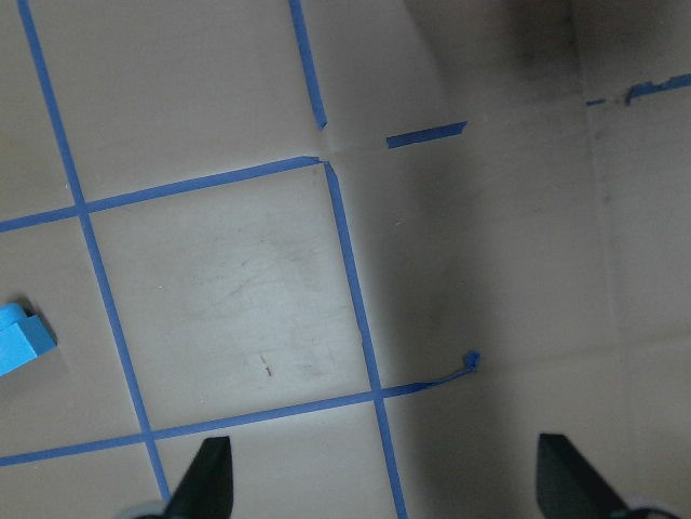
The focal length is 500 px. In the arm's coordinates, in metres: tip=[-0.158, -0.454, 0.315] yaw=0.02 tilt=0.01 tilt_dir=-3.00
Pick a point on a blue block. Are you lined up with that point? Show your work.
Blue block: at (25, 337)
Going straight down, the gripper lands at: (368, 283)
Error right in the picture ≈ -0.320 m
Error up in the picture ≈ -0.041 m
Picture right, in the arm's axes = (cos(yaw), sin(yaw)) = (cos(0.02), sin(0.02)) = (1.000, 0.020)
Picture up, in the arm's axes = (-sin(yaw), cos(yaw)) = (-0.020, 1.000)
Move = error right * picture right + error up * picture up = -0.320 * (1.000, 0.020) + (-0.041) * (-0.020, 1.000) = (-0.319, -0.047) m
Goal = tip + move = (-0.158, -0.454) + (-0.319, -0.047) = (-0.477, -0.501) m
Distance to move = sqrt((-0.319)^2 + (-0.047)^2) = 0.322 m
Lined up (within 0.02 m)? 0.322 >= 0.02, so no
